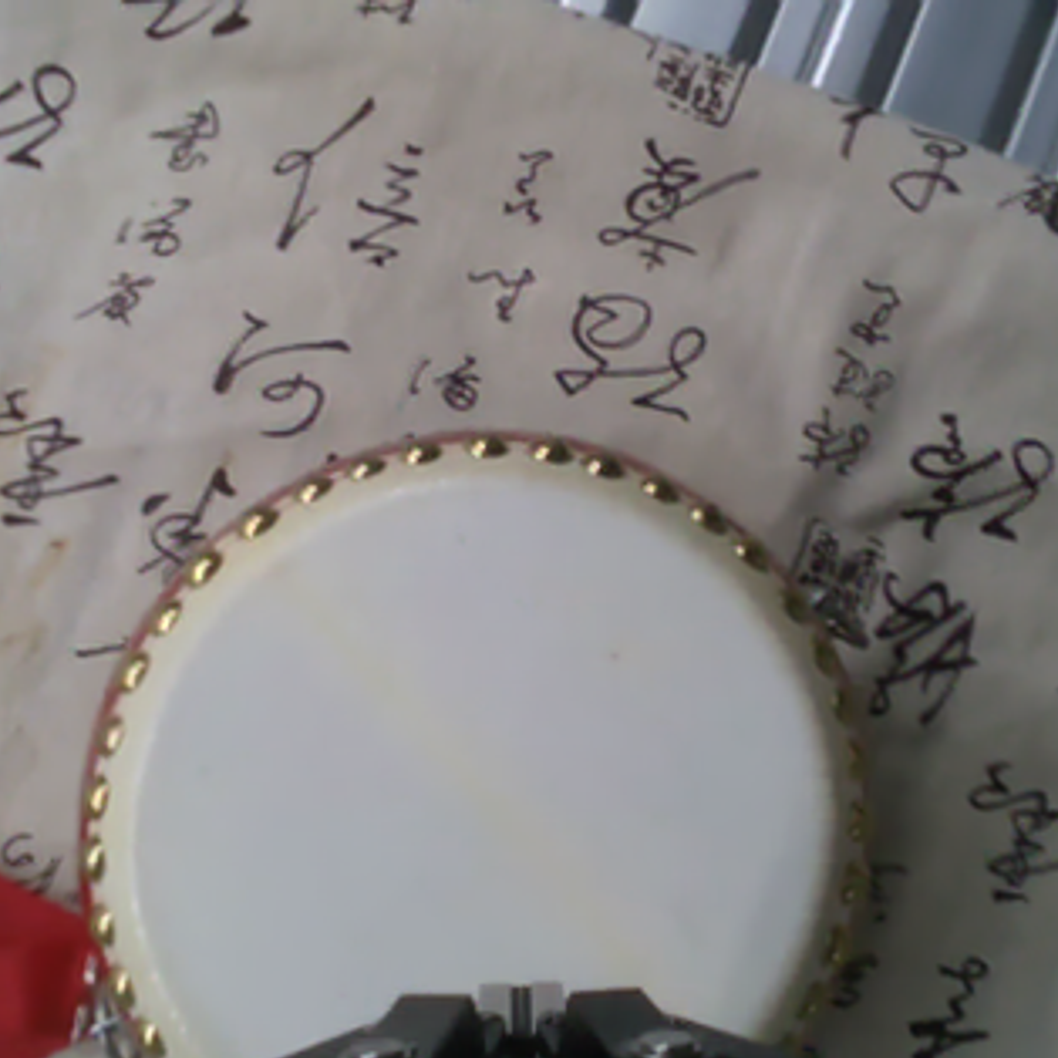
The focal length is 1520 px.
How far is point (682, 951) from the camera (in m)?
0.301
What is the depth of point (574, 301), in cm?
42.6
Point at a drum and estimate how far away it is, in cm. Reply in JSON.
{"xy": [476, 756], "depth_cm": 30.3}
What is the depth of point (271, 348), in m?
0.423
